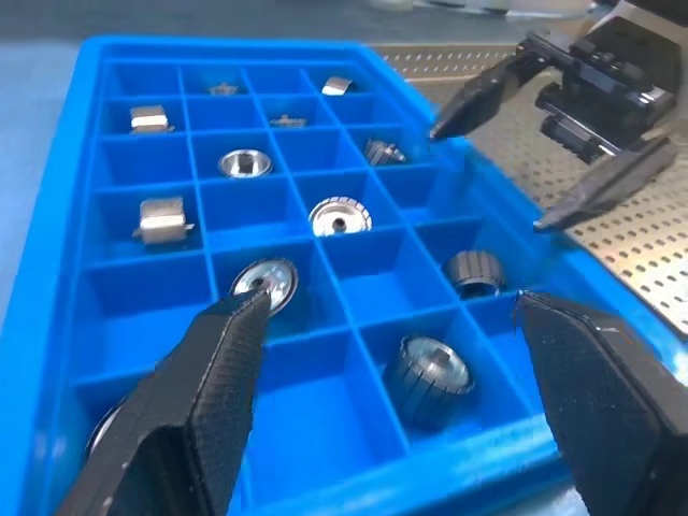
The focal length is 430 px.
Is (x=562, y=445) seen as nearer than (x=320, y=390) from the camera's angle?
Yes

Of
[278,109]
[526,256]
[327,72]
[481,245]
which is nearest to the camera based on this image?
[526,256]

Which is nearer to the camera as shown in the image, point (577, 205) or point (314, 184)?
point (577, 205)

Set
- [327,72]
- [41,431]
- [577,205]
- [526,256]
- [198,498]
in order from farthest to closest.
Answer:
[327,72]
[526,256]
[577,205]
[41,431]
[198,498]

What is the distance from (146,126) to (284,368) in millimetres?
201

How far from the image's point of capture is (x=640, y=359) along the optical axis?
70 mm

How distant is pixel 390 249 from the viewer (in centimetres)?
23.3

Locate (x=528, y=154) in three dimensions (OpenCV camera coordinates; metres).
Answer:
(0.179, -0.101, 0.402)

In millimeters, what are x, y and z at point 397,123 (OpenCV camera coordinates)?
(42, -106, 326)

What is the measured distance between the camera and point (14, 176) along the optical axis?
0.28 metres

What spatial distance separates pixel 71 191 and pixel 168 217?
0.142 ft

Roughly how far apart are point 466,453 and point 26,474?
118 mm

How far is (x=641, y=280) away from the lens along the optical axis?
0.935 feet

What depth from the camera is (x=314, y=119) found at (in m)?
0.34

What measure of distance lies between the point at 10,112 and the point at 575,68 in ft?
1.35

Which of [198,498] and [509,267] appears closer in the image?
[198,498]

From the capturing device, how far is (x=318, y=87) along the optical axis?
0.38 m

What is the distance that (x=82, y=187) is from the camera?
20.0 cm

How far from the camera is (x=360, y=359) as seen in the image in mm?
172

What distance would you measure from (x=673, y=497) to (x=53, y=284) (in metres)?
0.18

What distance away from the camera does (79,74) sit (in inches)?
10.96

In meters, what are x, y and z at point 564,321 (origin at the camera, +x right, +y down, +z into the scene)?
(0.045, 0.013, 0.085)

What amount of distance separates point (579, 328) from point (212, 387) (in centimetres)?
6.8
